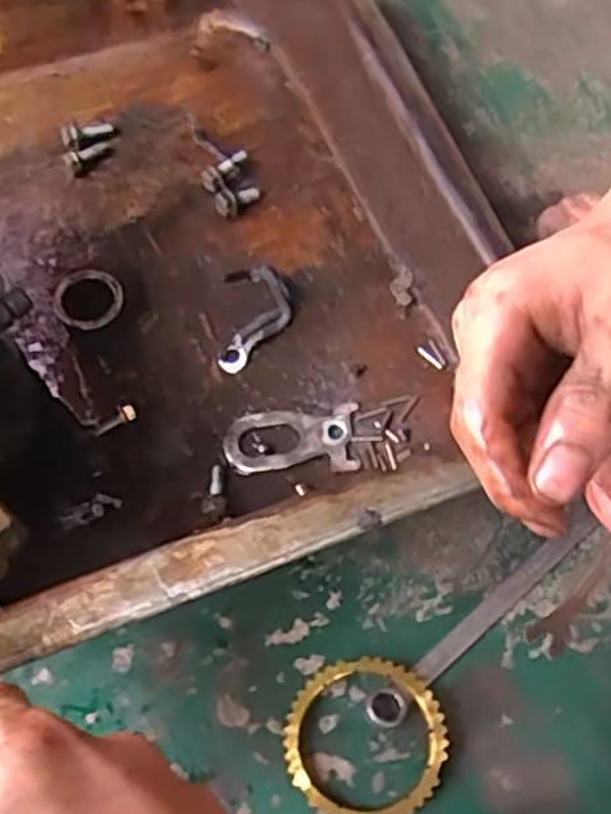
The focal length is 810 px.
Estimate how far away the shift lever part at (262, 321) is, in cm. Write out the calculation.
Edges: (255, 266), (242, 371)
Physical size ≈ 6.2 cm
Apparent size = √((255 - 242)² + (371 - 266)²) = 106 px
Distance from the camera = focal length × physical size / apparent size = 810 × 6.2 / 106 = 47.4 cm
